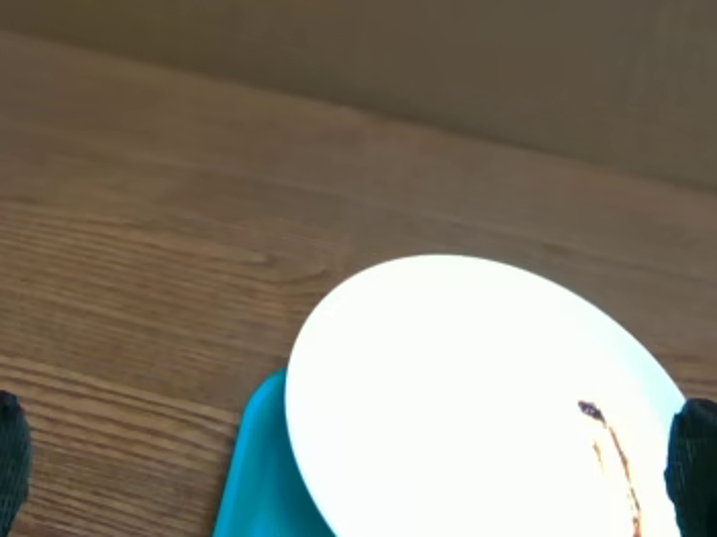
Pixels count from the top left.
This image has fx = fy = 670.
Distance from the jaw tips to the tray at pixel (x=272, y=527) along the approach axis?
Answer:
98 mm
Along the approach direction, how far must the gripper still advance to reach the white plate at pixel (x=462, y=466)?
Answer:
133 mm
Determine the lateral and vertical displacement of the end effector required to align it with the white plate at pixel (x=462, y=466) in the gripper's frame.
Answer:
49 mm to the right; 158 mm down
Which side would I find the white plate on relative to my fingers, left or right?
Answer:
right
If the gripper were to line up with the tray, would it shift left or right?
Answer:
left
